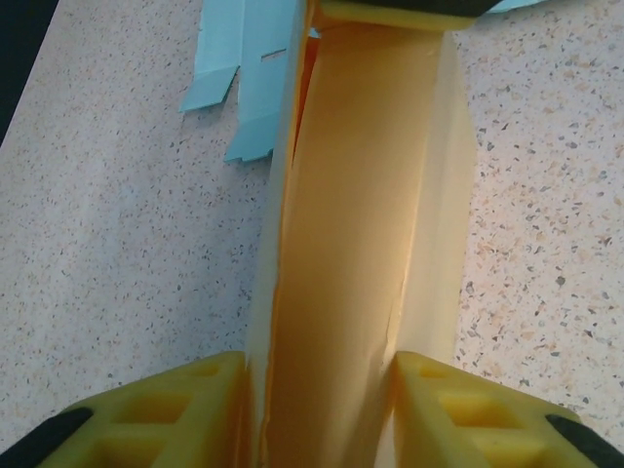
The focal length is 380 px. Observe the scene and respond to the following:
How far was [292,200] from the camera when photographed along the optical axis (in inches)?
3.53

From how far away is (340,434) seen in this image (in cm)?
7.9

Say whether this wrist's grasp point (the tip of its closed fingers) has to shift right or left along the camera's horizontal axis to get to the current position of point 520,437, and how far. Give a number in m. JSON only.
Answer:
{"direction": "right", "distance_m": 0.030}

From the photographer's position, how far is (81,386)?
0.27 metres

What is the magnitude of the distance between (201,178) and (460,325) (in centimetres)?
19.0

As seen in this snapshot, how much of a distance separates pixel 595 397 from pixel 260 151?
0.20 m

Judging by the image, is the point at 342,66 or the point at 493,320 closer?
the point at 342,66

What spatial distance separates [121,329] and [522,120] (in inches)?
10.94

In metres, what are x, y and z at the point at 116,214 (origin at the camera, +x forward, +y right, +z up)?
(0.295, -0.153, 0.015)

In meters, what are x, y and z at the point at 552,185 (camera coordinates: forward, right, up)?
(0.172, 0.110, 0.022)

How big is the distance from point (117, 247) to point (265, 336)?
0.803ft

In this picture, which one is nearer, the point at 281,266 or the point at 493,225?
the point at 281,266

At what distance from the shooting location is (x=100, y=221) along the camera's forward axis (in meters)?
0.30

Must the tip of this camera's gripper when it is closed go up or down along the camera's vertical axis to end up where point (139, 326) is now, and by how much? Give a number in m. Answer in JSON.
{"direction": "down", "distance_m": 0.029}

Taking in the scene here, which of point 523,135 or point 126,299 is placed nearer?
point 523,135

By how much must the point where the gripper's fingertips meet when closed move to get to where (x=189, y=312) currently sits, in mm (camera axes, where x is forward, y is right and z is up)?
(149, -80, -16)

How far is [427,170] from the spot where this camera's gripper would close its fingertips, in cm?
5.7

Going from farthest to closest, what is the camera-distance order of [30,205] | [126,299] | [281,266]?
1. [30,205]
2. [126,299]
3. [281,266]

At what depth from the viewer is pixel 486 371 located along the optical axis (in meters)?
0.17

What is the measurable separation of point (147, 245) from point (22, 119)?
0.839 ft

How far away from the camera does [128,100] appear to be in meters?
0.32

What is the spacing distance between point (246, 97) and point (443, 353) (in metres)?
0.21

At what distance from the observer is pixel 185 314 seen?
0.799 ft

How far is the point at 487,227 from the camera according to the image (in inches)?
7.07

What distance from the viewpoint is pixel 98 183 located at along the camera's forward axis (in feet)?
1.03

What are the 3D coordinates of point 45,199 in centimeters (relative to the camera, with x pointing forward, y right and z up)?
(34.2, -24.3, 3.1)

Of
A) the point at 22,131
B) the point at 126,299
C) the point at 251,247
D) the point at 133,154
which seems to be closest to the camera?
the point at 251,247
